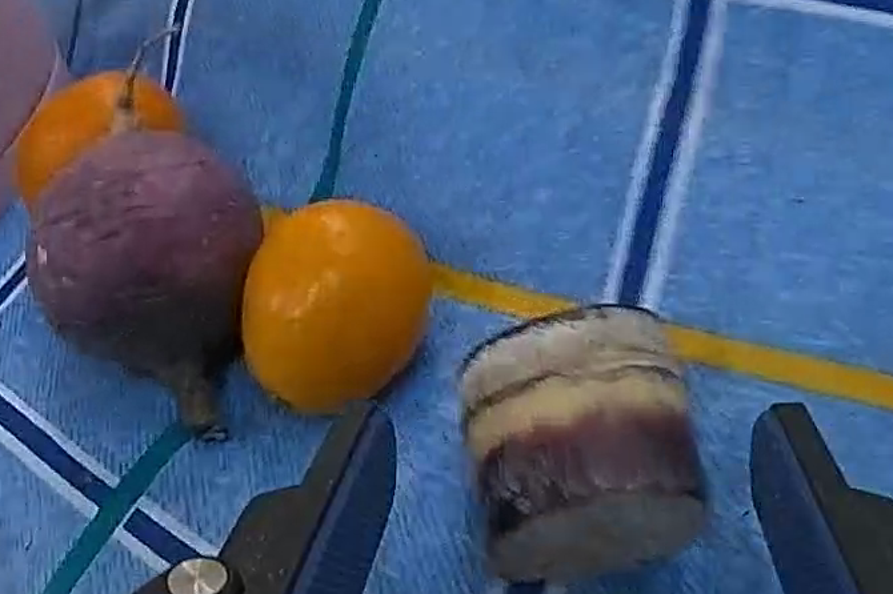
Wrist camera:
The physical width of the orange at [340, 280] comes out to 3.5 cm.
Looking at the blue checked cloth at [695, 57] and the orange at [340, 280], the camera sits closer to the orange.
